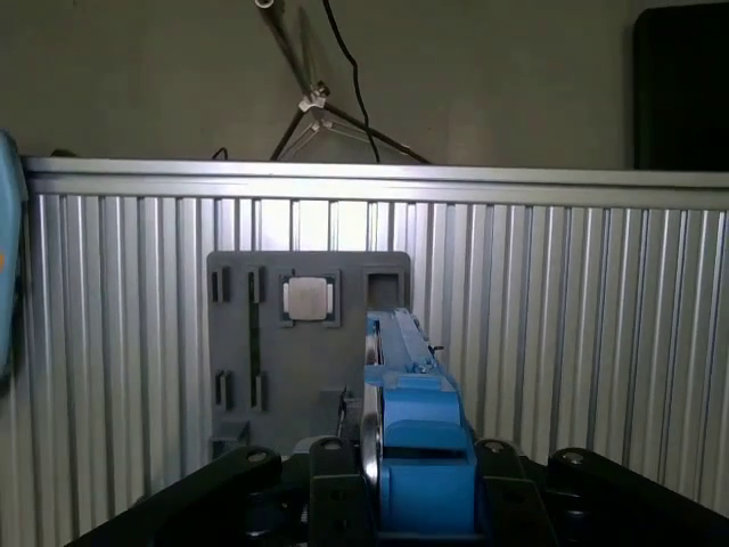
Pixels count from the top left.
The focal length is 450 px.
> what depth is the disk located at (371, 431) at
Use a full sentence.
From the viewpoint of this photo, the disk located at (371, 431) is 108 mm away.
> Tell me the distance from the camera to the point at (242, 217). Use a full sentence.
The point at (242, 217) lies at roughly 454 mm from the camera.
> Can you tell how far the point at (627, 358) is from the camera? Use a full sentence.
Judging by eye, the point at (627, 358) is 465 mm from the camera.
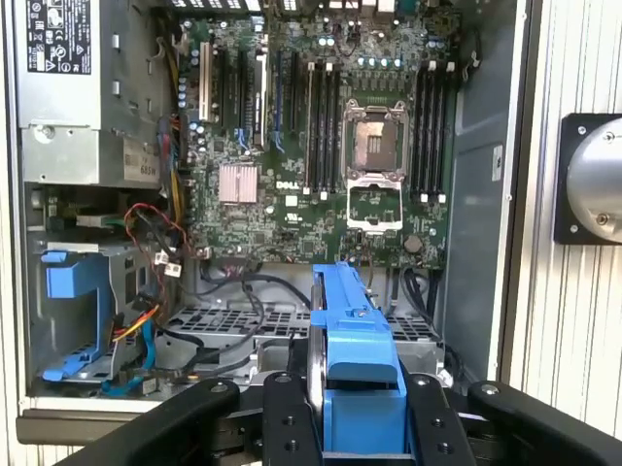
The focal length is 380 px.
> what depth is the point at (272, 189) at
Use a full sentence.
From the viewpoint of this photo, the point at (272, 189) is 453 mm away.
> Tell me the distance from the camera to the motherboard located at (322, 146). Use a full sentence.
The motherboard located at (322, 146) lies at roughly 446 mm from the camera.
> Can you tell how far the point at (544, 148) is from the camera? Use a full sentence.
Judging by eye, the point at (544, 148) is 469 mm from the camera.
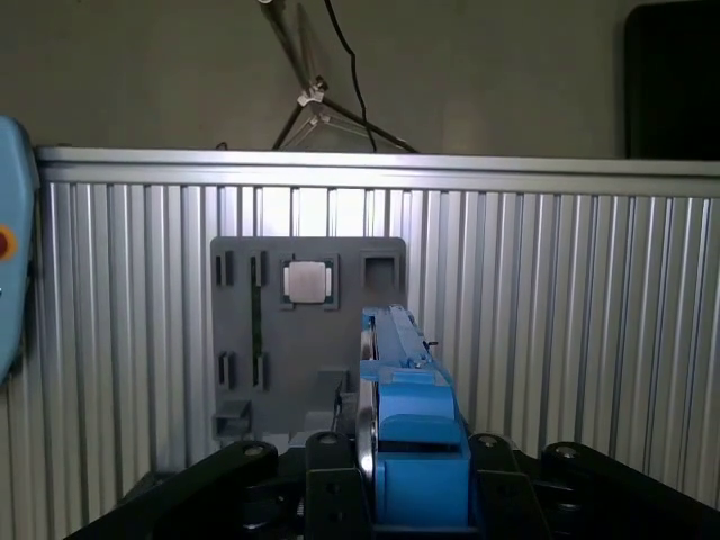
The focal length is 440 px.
> what depth is the point at (385, 81) at
Use a full sentence.
From the viewpoint of this photo, the point at (385, 81) is 1224 mm away.
> Tell me the distance from the camera to the point at (608, 117). Use a full sentence.
The point at (608, 117) lies at roughly 1234 mm from the camera.
> Can you tell how far the point at (671, 302) is from the camera? Use a full sentence.
Judging by eye, the point at (671, 302) is 475 mm from the camera.
